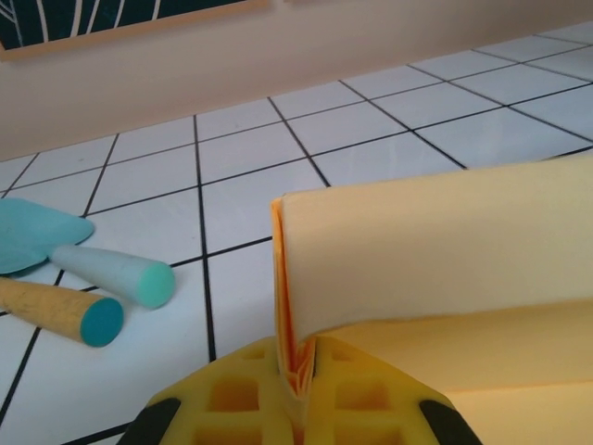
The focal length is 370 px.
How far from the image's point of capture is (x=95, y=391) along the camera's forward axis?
6.72 inches

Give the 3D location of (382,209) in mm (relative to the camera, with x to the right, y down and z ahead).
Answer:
(17, -3, 72)

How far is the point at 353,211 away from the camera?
7.3cm

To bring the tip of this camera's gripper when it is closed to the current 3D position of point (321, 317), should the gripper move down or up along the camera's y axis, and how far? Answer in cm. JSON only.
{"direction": "up", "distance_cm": 1.9}

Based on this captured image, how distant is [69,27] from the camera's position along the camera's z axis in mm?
429

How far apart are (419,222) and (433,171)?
22.8cm

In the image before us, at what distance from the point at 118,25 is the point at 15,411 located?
0.432 metres

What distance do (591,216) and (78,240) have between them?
299 millimetres

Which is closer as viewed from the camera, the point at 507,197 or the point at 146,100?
the point at 507,197

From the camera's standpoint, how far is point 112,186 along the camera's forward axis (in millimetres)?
345

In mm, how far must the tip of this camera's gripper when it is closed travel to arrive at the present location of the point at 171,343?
116

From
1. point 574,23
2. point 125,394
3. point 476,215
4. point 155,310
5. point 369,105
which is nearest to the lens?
point 476,215

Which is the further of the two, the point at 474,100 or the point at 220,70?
the point at 220,70

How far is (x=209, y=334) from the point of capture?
0.187 meters

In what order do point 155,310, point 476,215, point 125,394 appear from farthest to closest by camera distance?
1. point 155,310
2. point 125,394
3. point 476,215

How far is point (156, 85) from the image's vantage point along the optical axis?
1.579 feet

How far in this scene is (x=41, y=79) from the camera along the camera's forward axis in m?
0.448

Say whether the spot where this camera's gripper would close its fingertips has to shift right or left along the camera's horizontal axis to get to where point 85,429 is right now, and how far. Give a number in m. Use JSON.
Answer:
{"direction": "left", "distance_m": 0.092}

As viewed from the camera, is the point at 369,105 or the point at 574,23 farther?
the point at 574,23

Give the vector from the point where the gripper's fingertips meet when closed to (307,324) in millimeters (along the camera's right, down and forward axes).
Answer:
(1, -18, -33)

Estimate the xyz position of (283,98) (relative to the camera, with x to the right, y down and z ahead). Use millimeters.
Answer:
(-14, -162, 473)

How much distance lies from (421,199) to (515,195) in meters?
0.018

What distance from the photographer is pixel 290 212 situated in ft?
0.249

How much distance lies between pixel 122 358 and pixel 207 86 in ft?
1.325

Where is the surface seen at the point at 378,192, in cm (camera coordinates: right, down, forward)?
(1.7, -0.7, 7.5)

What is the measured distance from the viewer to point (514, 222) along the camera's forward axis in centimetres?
6.7

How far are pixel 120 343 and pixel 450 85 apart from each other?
1.366 ft
